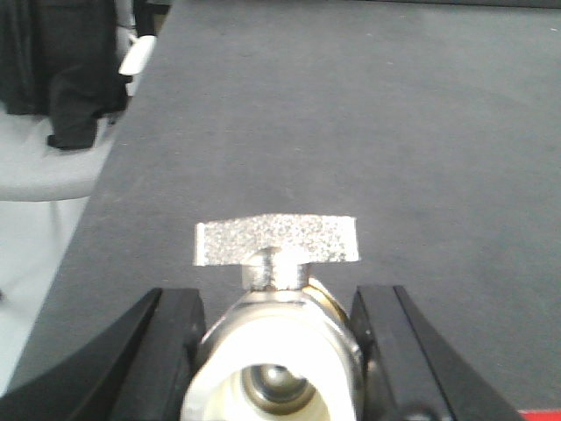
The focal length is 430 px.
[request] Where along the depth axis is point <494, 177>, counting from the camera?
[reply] 55.6 centimetres
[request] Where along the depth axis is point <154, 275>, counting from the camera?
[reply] 44.0 centimetres
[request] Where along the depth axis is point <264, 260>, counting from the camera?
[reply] 12.0 centimetres
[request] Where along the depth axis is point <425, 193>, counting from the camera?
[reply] 53.4 centimetres
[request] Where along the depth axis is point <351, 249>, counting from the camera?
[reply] 39.8 centimetres
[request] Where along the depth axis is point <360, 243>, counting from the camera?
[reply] 46.6 centimetres
